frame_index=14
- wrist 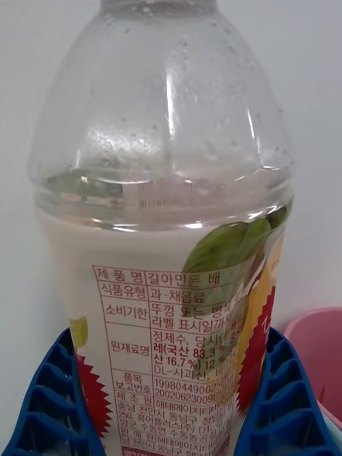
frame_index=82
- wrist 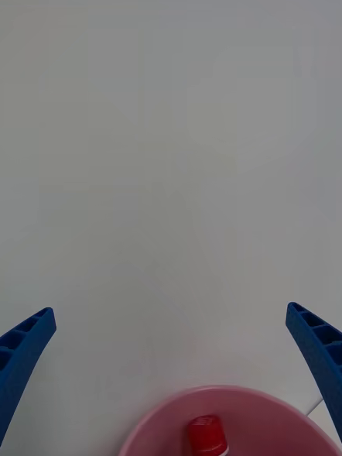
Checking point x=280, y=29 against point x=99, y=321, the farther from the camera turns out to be point x=280, y=29.
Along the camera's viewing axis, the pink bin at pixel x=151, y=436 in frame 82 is 0.244 m out.
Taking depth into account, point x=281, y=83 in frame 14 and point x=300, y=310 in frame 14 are 0.208 m apart.
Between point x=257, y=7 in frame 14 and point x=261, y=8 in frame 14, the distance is 0.004 m.
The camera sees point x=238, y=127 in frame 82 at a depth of 0.264 m.
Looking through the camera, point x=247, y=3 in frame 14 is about 0.191 m away.
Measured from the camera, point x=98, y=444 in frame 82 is 0.226 m away.
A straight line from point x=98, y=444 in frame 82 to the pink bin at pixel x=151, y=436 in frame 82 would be 0.044 m long.
